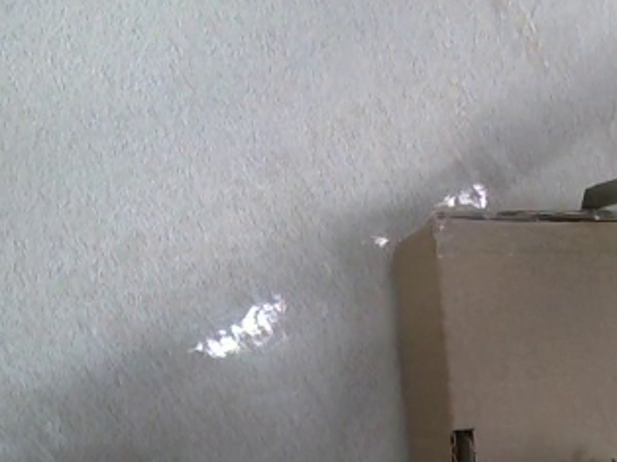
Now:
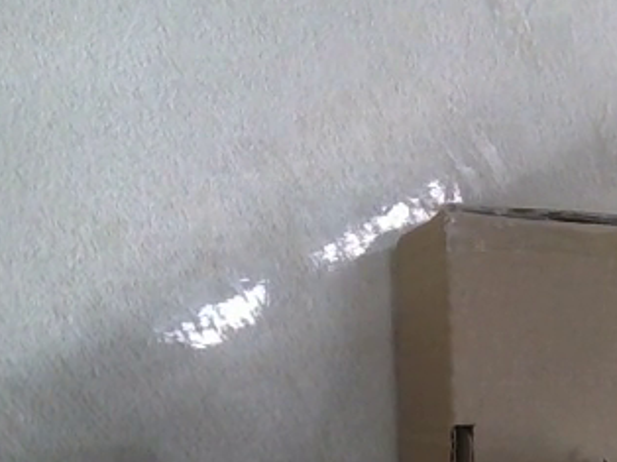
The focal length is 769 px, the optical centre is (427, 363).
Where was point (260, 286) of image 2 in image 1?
[275, 293]
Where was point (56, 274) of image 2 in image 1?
[79, 288]
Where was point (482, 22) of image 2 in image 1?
[487, 26]
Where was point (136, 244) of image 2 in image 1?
[155, 257]
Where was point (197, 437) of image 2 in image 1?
[218, 442]
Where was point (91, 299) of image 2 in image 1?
[113, 312]
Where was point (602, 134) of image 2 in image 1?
[611, 132]
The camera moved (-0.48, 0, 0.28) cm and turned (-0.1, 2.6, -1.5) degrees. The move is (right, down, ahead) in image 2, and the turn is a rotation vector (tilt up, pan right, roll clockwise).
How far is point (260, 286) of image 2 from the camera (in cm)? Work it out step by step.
Match in image 1: (275, 293)
Lens distortion: small
Corrected for the turn = (275, 293) rotated by (0.1, -2.6, 1.5) degrees = (240, 286)
Disparity in x = 240 - 260 = -20 px
Pixels from centre = 240 - 427 = -187 px
Depth = (focal length * move right - pixels from centre * move ahead) / disparity = (769 * (-0.48) - (-187) * 0.28) / (-20) = (-369.12 - (-52.36)) / (-20) = -316.76 / (-20) = 15.8 cm
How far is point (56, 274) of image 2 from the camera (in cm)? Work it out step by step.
Match in image 1: (79, 288)
Lens distortion: small
Corrected for the turn = (79, 288) rotated by (0.1, -2.6, 1.5) degrees = (38, 275)
Disparity in x = 38 - 56 = -18 px
Pixels from centre = 38 - 427 = -389 px
Depth = (focal length * move right - pixels from centre * move ahead) / disparity = (769 * (-0.48) - (-389) * 0.28) / (-18) = (-369.12 - (-108.92)) / (-18) = -260.2 / (-18) = 14.5 cm
